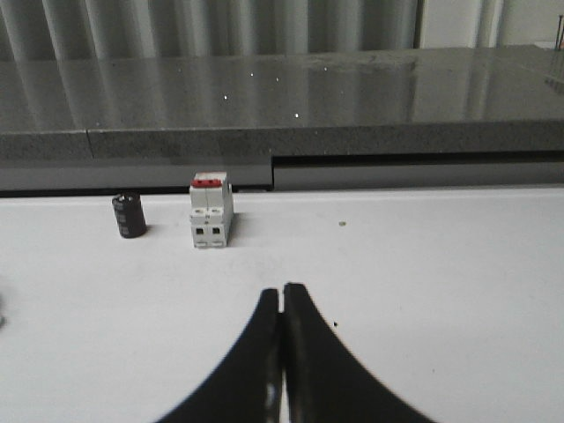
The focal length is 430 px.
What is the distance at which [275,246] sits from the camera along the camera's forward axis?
46.9cm

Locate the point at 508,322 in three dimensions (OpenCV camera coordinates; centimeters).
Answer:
(18.6, 9.9, 35.6)

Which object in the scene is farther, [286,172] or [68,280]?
[286,172]

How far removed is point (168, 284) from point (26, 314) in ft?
0.400

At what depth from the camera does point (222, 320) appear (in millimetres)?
371

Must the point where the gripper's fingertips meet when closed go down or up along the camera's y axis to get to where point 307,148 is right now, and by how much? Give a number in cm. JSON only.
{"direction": "up", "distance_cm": 9.7}

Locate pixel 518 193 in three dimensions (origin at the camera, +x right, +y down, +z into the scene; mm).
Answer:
(304, -10, 555)

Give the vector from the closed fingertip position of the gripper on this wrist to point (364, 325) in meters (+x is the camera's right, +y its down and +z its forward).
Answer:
(0.067, 0.070, 0.240)

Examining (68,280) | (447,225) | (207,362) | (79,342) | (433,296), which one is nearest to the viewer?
(207,362)

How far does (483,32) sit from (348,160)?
603mm

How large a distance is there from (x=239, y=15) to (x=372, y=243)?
72.3 cm

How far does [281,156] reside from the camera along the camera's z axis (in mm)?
580

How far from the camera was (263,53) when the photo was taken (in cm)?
102.6

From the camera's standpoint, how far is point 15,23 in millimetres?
998

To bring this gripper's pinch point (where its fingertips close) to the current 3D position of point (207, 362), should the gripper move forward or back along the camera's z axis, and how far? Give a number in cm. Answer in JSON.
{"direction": "forward", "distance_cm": 21.4}

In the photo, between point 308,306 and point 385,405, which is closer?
point 385,405

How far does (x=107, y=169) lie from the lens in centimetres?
58.3

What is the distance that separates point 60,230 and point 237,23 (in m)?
0.677

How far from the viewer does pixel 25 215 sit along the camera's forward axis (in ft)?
1.809

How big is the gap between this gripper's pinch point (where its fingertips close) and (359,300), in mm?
282

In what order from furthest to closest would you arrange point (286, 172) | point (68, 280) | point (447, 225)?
1. point (286, 172)
2. point (447, 225)
3. point (68, 280)

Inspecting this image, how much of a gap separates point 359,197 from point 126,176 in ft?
1.026

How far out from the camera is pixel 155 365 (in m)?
0.330

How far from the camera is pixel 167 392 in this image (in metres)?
0.308

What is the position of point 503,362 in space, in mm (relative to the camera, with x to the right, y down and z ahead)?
(164, 118, 320)

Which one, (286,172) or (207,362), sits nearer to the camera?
(207,362)

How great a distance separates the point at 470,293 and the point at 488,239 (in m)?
0.102
